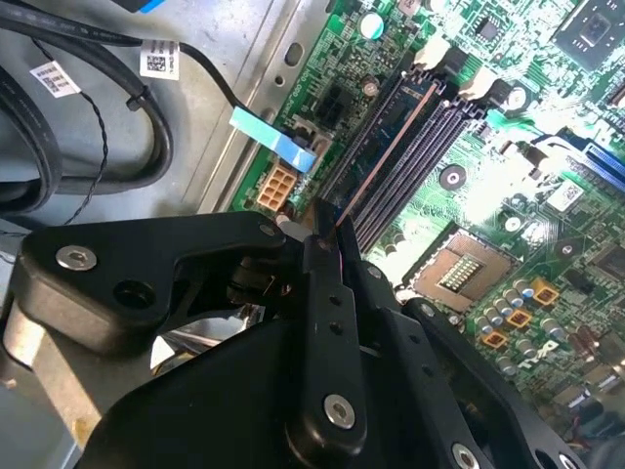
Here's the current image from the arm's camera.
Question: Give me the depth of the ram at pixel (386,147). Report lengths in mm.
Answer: 159 mm.

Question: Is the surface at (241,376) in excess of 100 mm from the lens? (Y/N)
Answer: N.

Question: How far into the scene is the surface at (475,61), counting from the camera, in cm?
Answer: 14 cm.

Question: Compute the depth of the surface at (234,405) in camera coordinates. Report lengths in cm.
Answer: 6 cm.

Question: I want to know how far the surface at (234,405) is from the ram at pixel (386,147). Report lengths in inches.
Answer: 5 in.

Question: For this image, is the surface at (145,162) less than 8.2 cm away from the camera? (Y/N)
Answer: N.

